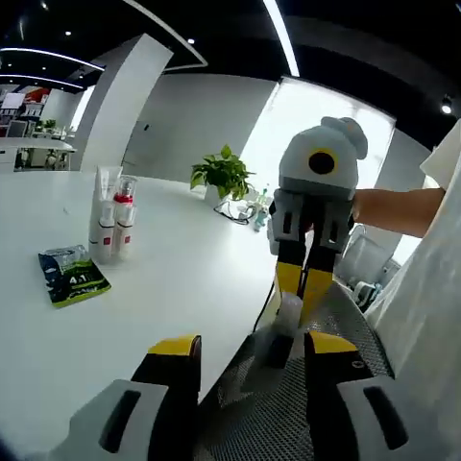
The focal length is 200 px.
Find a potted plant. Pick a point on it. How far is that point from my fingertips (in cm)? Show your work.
Where the fingertips would meet: pixel (245, 320), depth ≈ 12.4 cm
Potted plant: pixel (224, 173), depth ≈ 110.9 cm
Ahead = object depth - fingertip depth = 110.9 - 12.4 = 98.5 cm
Right of the fingertips ≈ -14.3 cm
Down from the fingertips ≈ -44.5 cm
Total distance = √(ahead² + right² + down²) = √(98.5² + (-14.3)² + (-44.5)²) = 109.0 cm
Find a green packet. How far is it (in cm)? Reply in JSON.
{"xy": [79, 268], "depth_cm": 26.6}
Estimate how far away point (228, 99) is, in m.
2.38
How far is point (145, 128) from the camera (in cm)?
270.0
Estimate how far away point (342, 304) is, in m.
0.23
